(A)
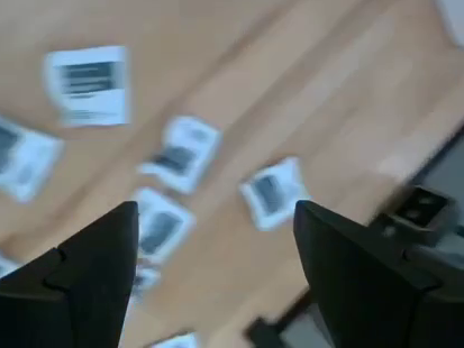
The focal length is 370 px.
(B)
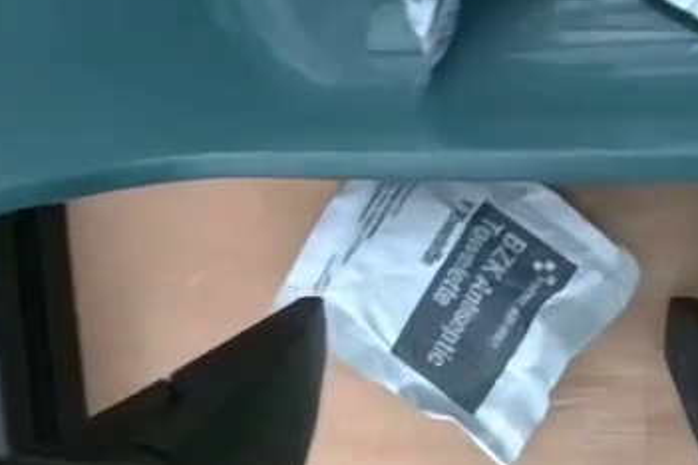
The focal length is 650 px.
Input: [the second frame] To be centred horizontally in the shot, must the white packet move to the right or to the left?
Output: left
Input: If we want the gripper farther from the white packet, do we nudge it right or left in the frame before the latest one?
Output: right
